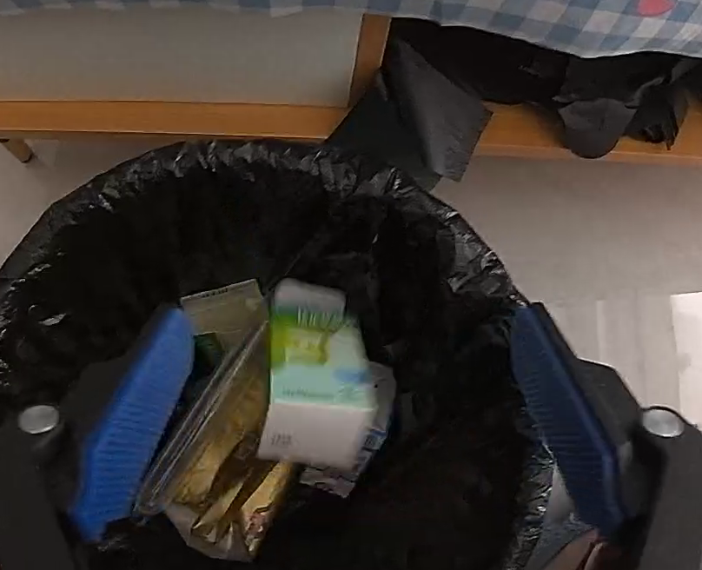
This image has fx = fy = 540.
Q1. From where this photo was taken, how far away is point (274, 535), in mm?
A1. ~395 mm

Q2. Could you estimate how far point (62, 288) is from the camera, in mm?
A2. ~253 mm

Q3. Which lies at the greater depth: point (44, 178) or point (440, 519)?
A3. point (44, 178)

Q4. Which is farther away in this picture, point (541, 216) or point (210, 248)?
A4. point (541, 216)

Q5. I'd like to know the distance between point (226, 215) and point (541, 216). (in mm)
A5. ~364 mm

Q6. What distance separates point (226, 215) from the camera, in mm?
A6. ~287 mm

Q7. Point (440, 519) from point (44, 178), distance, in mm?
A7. ~496 mm

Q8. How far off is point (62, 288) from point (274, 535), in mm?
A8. ~258 mm

